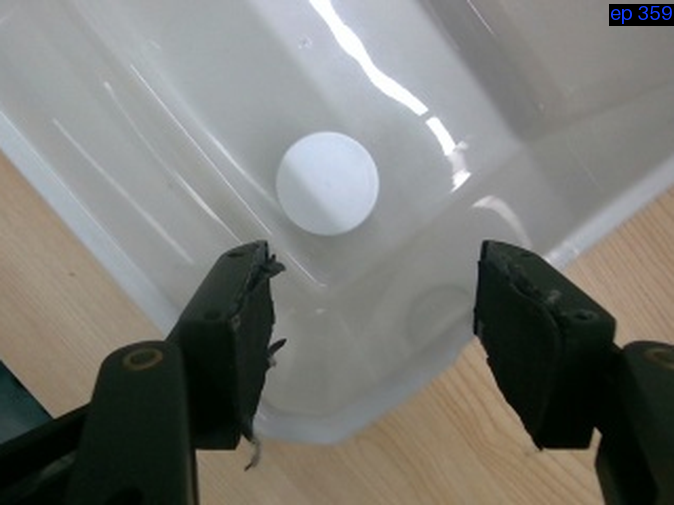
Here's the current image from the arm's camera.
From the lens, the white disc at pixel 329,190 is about 18.5 cm away.
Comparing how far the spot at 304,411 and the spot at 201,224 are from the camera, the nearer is the spot at 304,411.
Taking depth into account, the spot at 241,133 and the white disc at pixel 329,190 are 7.5 cm apart.
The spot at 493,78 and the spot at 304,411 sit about 18.9 cm from each other.
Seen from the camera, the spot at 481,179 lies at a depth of 23.4 cm.
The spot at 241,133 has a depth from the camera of 23.3 cm.
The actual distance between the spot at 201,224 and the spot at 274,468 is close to 14.2 cm.
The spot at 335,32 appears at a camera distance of 22.8 cm.
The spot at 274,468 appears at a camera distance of 25.5 cm.
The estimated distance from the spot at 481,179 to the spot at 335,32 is 10.4 cm.
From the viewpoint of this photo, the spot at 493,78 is 23.0 cm away.
